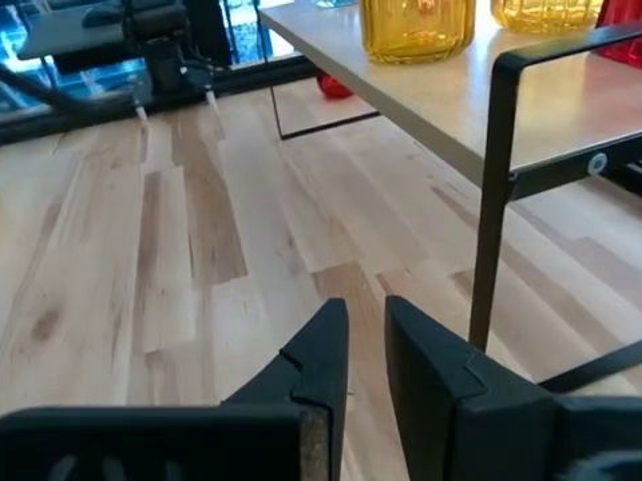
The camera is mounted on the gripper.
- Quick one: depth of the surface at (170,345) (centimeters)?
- About 28.9 cm from the camera.
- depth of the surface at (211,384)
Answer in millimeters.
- That's 261 mm.
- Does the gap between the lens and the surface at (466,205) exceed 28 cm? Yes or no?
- Yes
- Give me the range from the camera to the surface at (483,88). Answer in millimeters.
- 189 mm or so.
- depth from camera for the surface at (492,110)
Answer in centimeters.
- Somewhere near 12.5 cm.
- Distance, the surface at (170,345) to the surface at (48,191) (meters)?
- My estimate is 0.326 m.
